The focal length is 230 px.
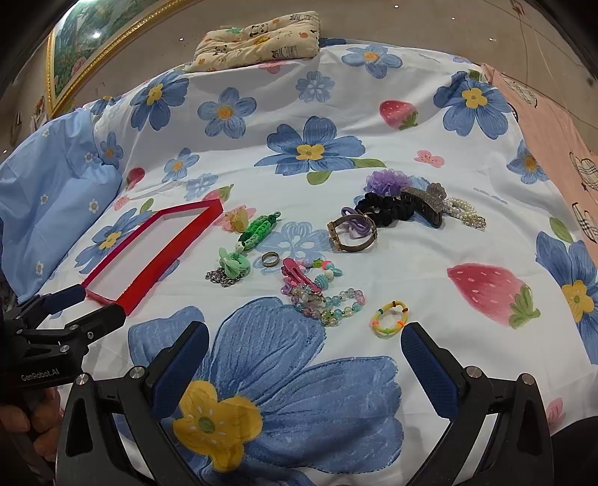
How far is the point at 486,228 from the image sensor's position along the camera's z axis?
0.26 m

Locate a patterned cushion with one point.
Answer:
[258,37]

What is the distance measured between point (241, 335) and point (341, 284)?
4.29 inches

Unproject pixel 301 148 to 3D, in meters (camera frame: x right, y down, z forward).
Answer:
(-0.005, -0.291, 0.573)

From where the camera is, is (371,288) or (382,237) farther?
(382,237)

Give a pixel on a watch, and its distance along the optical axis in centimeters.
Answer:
(351,232), 29.8 centimeters

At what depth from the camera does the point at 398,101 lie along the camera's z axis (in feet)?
1.65

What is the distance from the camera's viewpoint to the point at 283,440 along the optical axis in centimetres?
11.5

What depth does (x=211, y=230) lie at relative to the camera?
1.244 ft

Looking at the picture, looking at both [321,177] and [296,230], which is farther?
[321,177]

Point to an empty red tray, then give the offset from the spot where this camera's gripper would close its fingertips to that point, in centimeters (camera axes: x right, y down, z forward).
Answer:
(164, 254), offset (-21.1, -3.9, 17.2)

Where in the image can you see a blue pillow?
(56, 194)

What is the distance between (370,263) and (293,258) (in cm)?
9.4

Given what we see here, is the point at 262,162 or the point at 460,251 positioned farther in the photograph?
the point at 262,162

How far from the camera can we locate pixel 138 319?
0.732ft

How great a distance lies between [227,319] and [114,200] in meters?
0.83

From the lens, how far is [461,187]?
0.38m

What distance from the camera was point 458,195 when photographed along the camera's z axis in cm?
34.8

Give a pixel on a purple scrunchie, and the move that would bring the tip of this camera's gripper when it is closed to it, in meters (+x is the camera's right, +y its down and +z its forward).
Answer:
[387, 181], offset (0.140, -0.163, 0.229)

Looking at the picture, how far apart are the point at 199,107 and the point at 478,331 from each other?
0.80 metres

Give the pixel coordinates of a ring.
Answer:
(269,258)

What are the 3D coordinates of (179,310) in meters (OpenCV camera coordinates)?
(-0.139, 0.061, 0.226)

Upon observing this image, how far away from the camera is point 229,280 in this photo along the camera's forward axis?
0.26 meters
